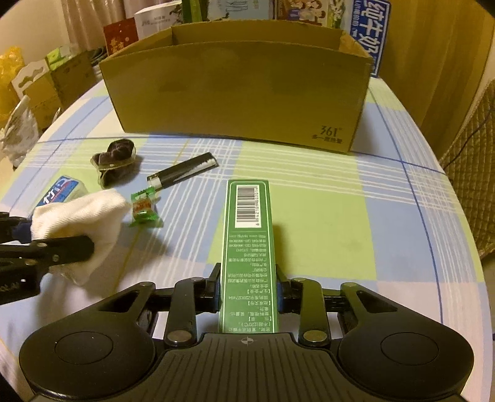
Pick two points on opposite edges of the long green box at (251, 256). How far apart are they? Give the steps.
Physical size ≈ 2.5 cm
Edges: (222, 256), (274, 256)
Size in pixels = 274 - 222 = 52 px
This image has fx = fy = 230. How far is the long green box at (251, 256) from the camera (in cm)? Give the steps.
Depth = focal length * physical size / size in pixels = 230 * 2.5 / 52 = 11.1 cm
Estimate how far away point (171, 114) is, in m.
0.276
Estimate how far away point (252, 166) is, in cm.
25.9
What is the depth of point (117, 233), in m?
0.161
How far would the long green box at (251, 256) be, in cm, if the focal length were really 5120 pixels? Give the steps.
Depth = focal length * physical size / size in pixels = 5120 * 2.5 / 52 = 246.2 cm
